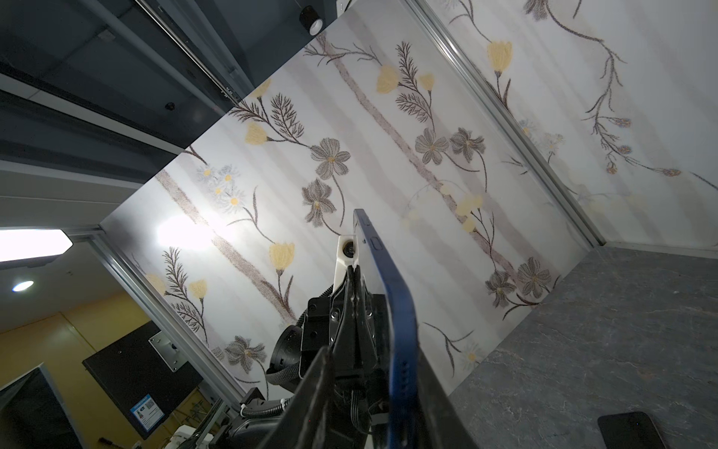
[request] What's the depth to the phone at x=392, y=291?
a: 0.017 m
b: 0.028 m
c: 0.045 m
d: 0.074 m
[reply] d
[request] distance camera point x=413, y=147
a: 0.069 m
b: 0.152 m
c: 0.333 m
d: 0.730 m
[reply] d
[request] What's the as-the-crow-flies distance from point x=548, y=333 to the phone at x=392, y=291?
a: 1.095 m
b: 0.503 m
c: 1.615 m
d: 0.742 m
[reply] d
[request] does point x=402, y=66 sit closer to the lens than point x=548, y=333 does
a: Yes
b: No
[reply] b
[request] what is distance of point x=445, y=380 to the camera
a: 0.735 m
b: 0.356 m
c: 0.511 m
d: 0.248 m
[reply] a
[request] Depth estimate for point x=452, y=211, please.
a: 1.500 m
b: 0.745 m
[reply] b
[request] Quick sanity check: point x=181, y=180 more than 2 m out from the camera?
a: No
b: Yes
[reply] a
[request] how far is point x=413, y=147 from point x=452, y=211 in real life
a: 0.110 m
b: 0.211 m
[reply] b
